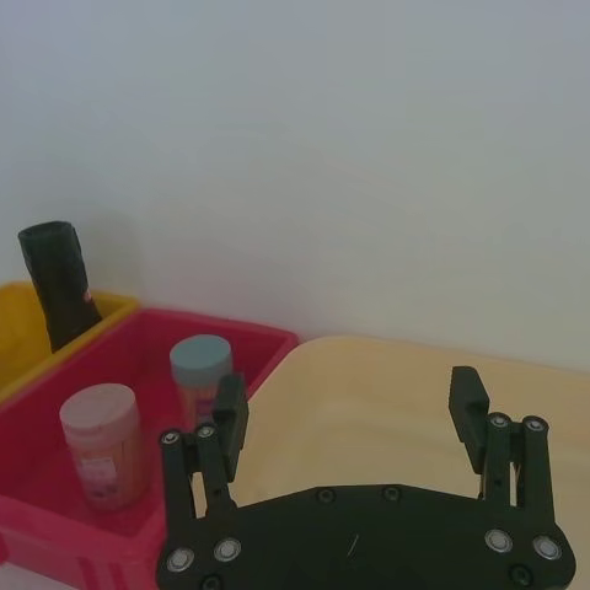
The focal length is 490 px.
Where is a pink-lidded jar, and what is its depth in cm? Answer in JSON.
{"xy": [101, 424], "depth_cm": 31.9}
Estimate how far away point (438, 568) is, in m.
0.098
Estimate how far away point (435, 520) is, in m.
0.108
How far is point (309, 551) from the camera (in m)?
0.102
